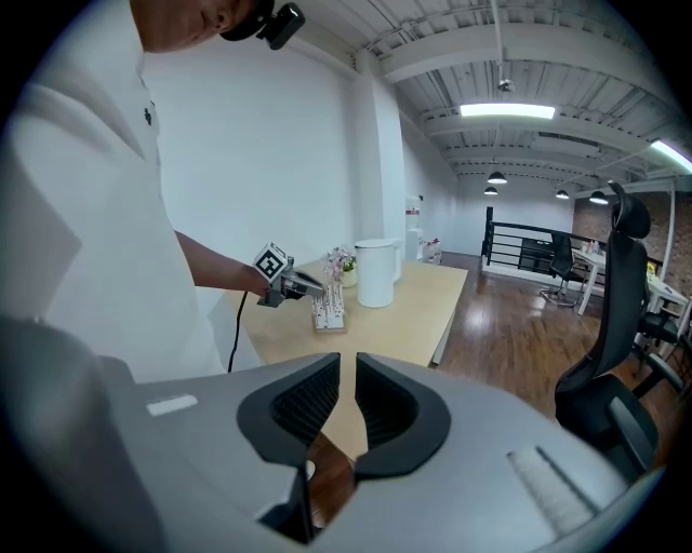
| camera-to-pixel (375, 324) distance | 49.0 cm |
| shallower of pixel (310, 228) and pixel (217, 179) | pixel (217, 179) |
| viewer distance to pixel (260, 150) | 80.9 cm |
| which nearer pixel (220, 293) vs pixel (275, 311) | pixel (275, 311) |
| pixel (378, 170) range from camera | 131.9 cm |
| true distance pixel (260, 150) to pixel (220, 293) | 91.1 cm |
